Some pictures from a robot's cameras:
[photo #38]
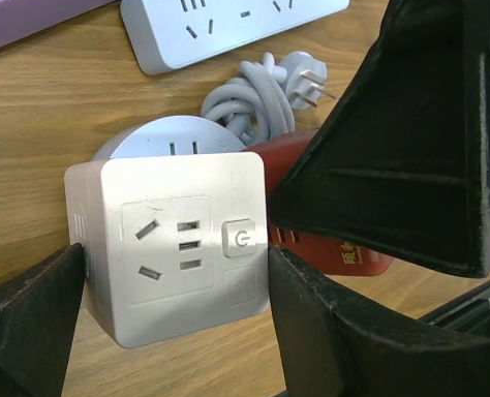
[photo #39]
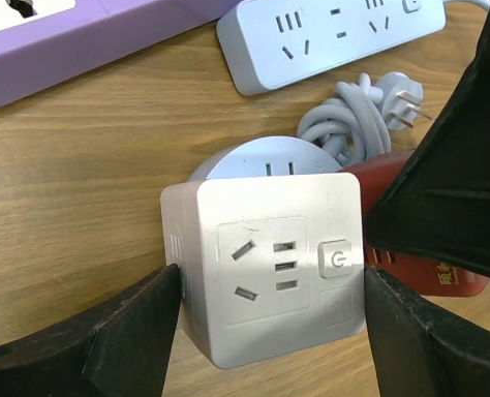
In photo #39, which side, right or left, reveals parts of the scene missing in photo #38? left
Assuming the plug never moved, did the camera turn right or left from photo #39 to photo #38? right
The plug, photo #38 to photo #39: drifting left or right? right
